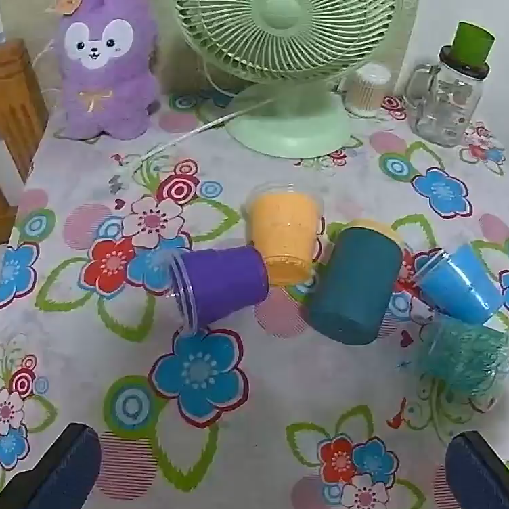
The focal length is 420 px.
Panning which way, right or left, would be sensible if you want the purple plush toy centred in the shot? left
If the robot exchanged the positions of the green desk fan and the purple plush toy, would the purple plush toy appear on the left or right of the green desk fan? right
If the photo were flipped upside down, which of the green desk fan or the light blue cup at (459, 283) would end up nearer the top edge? the light blue cup
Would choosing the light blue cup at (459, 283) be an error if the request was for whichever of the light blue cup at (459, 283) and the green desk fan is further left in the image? yes
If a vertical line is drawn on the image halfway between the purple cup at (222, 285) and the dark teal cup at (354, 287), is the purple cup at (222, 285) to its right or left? left
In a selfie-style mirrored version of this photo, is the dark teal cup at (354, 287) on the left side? yes
